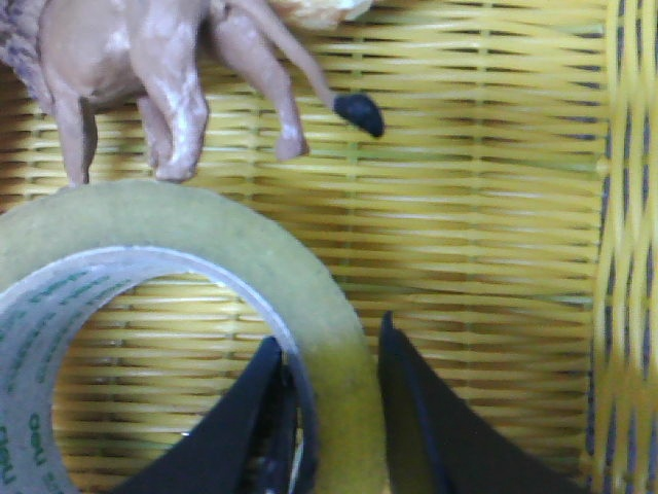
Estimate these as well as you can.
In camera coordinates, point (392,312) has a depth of 15 cm.
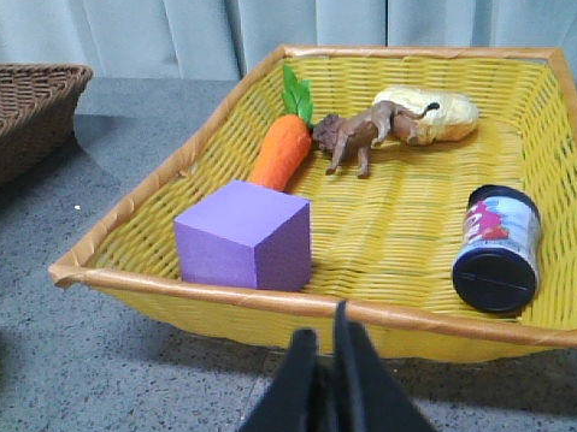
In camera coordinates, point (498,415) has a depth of 30 cm.
